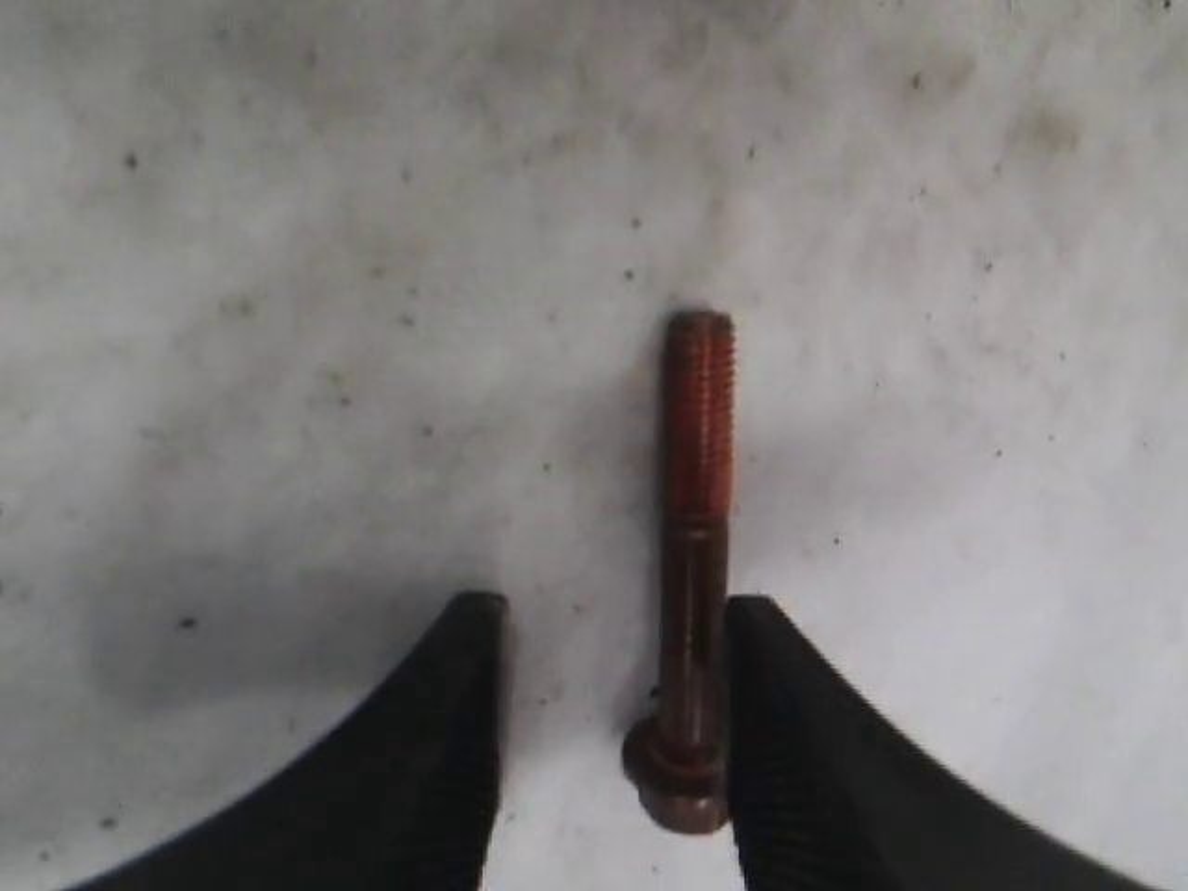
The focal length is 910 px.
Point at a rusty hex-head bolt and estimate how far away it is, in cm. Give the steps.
Location: (674, 752)
Edge pixels: (674, 830), (683, 314)
Size in pixels = √((683 - 674)² + (830 - 314)²) = 516 px
Actual size ≈ 7.5 cm
Distance from the camera = focal length × actual size / size in pixels = 910 × 7.5 / 516 = 13.2 cm
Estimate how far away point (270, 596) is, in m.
0.105
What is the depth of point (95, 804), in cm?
10.1
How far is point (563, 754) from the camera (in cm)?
13.4
